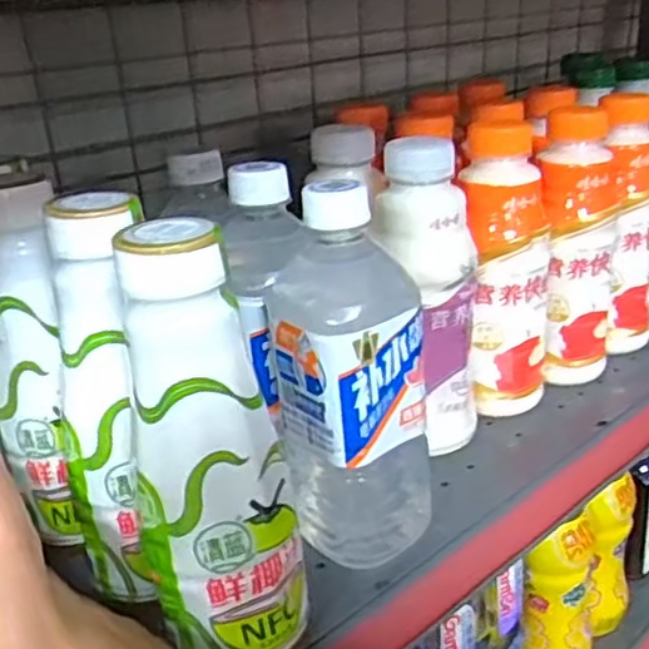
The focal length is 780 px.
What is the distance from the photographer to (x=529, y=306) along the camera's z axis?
19.85 inches

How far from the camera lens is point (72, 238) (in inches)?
13.03

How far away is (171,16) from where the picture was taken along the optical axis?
1.805ft

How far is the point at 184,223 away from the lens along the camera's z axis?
296mm

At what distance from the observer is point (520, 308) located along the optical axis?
19.76 inches

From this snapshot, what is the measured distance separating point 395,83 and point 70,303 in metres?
0.435

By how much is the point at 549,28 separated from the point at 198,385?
0.703 meters

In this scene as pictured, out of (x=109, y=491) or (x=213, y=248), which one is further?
(x=109, y=491)

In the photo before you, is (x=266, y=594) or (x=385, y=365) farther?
(x=385, y=365)

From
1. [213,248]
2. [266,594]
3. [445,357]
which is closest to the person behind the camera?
[213,248]

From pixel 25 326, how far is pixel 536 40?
650 mm

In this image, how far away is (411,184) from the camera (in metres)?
0.443

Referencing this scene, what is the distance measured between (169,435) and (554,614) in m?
0.448

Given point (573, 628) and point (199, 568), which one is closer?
point (199, 568)

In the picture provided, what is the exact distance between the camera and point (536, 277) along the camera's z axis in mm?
501

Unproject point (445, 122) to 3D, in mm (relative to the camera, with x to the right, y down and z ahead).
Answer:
(83, -137, 528)

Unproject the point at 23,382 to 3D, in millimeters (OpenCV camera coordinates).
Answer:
(-146, 29, 395)

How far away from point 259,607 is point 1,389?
17.4 centimetres

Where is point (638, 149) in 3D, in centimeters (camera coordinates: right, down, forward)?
(22.7, -12.6, 55.0)

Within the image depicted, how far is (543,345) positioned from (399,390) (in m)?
0.198

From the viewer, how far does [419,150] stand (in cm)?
45.0

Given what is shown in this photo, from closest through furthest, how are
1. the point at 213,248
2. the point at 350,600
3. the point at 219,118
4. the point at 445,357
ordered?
the point at 213,248, the point at 350,600, the point at 445,357, the point at 219,118

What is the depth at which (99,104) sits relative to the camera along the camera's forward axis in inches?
21.03
